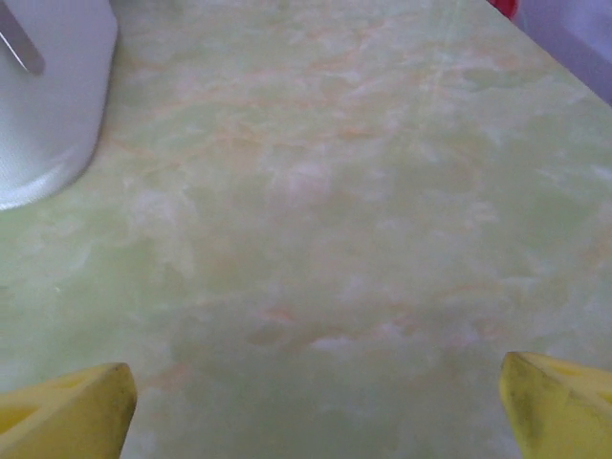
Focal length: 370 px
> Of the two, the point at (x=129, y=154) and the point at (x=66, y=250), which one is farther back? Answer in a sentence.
Looking at the point at (x=129, y=154) and the point at (x=66, y=250), the one further back is the point at (x=129, y=154).
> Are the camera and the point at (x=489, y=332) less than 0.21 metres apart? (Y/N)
Y.
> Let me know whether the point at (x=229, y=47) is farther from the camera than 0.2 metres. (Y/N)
Y.
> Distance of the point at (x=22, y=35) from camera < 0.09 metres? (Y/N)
N.
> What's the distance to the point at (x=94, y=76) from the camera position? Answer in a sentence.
Seen from the camera, the point at (x=94, y=76) lies at a depth of 0.220 metres.
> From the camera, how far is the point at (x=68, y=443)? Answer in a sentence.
From the look of it, the point at (x=68, y=443) is 0.071 metres from the camera.
